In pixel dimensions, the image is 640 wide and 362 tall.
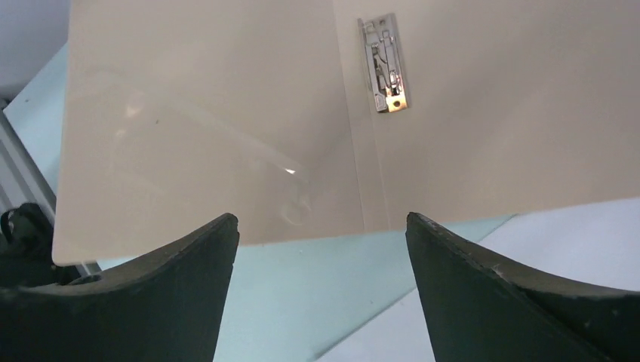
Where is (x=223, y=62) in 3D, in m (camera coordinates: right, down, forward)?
(-0.100, -0.120, 0.325)

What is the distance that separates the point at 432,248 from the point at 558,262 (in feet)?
0.623

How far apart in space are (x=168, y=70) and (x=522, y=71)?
31.5 centimetres

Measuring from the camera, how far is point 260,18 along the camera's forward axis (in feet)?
1.141

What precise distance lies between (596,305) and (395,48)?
30.1cm

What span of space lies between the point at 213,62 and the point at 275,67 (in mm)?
62

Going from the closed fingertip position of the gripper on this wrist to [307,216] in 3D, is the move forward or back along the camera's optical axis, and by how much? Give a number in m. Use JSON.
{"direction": "forward", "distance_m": 0.146}

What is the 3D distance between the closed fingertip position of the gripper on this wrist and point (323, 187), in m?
0.149

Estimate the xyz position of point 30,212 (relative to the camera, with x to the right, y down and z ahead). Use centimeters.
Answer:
(-33.8, 3.4, 37.2)

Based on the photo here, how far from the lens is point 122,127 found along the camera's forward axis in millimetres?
267

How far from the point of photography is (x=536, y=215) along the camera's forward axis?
250mm

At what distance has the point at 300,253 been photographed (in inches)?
11.41

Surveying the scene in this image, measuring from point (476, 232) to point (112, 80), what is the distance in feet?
1.076

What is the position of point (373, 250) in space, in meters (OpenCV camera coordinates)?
(0.043, 0.057, 0.275)

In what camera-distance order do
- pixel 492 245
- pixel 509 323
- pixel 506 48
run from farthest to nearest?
pixel 506 48
pixel 492 245
pixel 509 323

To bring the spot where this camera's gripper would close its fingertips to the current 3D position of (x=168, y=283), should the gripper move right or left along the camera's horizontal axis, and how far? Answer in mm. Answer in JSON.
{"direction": "left", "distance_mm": 39}

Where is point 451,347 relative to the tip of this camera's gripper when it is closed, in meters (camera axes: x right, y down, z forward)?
(0.040, 0.033, -0.051)

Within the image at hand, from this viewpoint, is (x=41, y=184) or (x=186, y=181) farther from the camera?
(x=41, y=184)

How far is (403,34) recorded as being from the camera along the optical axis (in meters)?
0.310

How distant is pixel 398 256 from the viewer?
26.9 cm

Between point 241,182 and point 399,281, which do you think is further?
point 241,182

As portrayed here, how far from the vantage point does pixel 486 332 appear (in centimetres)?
7.8

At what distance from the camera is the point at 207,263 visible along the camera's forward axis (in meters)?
0.110

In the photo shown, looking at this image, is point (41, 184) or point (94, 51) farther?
point (41, 184)

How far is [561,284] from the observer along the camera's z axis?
0.228 feet

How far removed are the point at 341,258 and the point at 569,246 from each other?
17.4 cm

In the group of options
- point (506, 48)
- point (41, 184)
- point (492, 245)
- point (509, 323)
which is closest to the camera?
point (509, 323)
